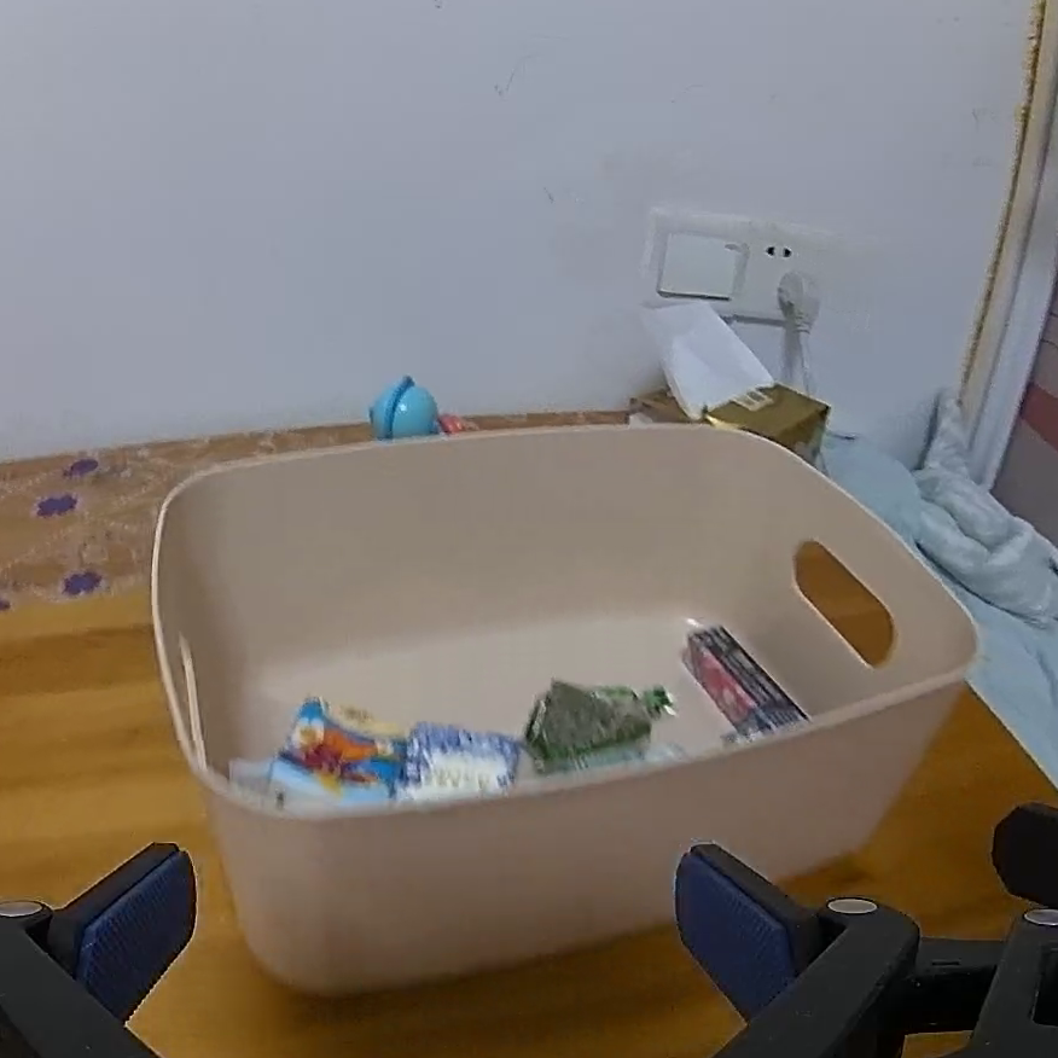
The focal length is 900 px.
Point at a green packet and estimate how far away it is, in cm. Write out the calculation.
Position in the image: (576, 720)
Edge pixels: (526, 724), (649, 732)
Span in the image = sqrt((649 - 526)**2 + (732 - 724)**2) = 123 px
Physical span ~ 5.8 cm
Distance from the camera = focal length * physical span / span in the image = 900 * 5.8 / 123 = 42.4 cm
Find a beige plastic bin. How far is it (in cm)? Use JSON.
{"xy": [410, 579], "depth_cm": 43.7}
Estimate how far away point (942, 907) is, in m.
0.345
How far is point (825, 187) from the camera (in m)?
0.642
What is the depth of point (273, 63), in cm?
50.6
